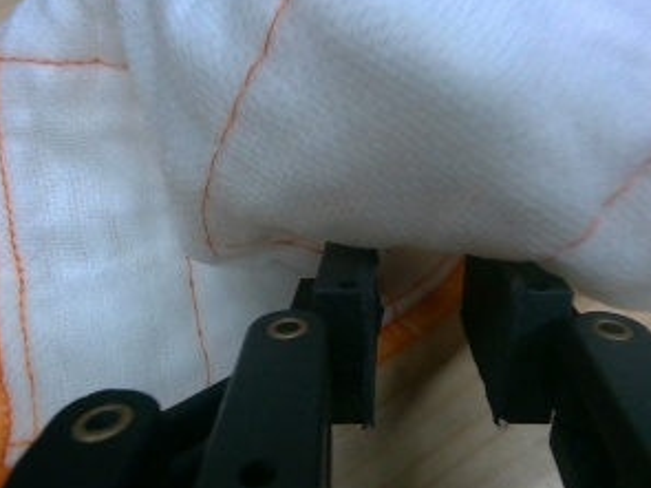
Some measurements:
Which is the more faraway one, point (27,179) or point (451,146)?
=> Point (27,179).
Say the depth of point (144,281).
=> Approx. 105 mm.
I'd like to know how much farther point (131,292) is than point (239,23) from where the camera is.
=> Approx. 37 mm.
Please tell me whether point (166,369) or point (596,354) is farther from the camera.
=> Point (166,369).
